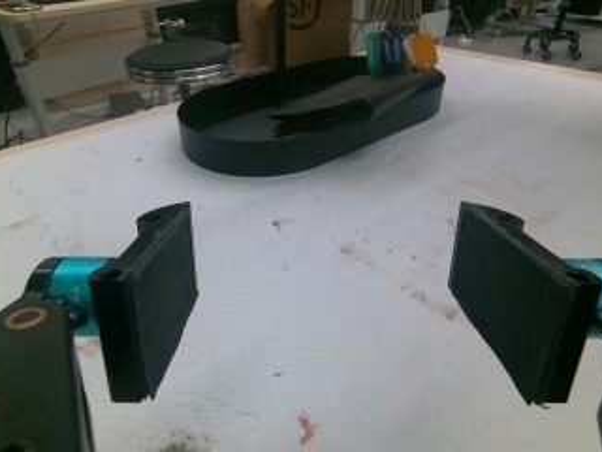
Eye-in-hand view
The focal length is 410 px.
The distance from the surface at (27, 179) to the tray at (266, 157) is 19.8 centimetres.
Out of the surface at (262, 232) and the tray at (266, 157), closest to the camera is the surface at (262, 232).
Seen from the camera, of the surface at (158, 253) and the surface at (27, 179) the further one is the surface at (27, 179).
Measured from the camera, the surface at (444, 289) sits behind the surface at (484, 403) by 5.3 centimetres.
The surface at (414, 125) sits 40.2 centimetres from the camera.
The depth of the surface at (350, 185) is 31.0 centimetres.
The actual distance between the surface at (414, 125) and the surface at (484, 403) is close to 29.2 centimetres.
